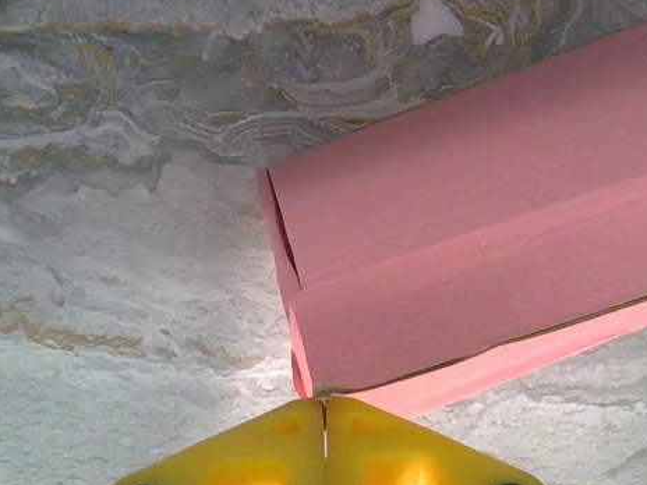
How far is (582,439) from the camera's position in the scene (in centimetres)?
28.0

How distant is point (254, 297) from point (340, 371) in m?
0.15

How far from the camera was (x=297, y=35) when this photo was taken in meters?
0.22

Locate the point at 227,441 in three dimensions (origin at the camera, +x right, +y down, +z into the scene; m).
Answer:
(-0.013, 0.027, 0.075)

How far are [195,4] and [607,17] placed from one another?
17.1 cm

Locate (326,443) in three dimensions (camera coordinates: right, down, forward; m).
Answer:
(0.000, 0.027, 0.075)

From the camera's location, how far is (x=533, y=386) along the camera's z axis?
269 millimetres

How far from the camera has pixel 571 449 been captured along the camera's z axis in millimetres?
281

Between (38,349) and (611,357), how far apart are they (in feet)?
0.88

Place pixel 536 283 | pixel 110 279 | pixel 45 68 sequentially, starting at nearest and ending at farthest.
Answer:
pixel 536 283 → pixel 45 68 → pixel 110 279

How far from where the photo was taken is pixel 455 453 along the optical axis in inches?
2.80

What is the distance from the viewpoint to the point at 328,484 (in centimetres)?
6.4

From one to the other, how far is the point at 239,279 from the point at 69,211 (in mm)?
76

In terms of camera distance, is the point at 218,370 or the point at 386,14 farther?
the point at 218,370

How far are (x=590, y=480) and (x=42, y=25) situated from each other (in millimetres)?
332

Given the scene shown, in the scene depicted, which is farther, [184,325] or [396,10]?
[184,325]

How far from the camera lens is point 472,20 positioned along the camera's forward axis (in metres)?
0.22

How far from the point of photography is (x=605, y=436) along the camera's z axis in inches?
11.08

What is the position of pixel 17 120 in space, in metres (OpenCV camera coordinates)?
(-0.122, -0.049, 0.213)

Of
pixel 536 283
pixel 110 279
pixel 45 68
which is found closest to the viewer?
pixel 536 283

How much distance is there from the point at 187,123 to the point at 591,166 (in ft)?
0.51

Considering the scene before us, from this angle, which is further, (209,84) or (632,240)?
(209,84)

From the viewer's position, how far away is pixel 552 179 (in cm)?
11.9
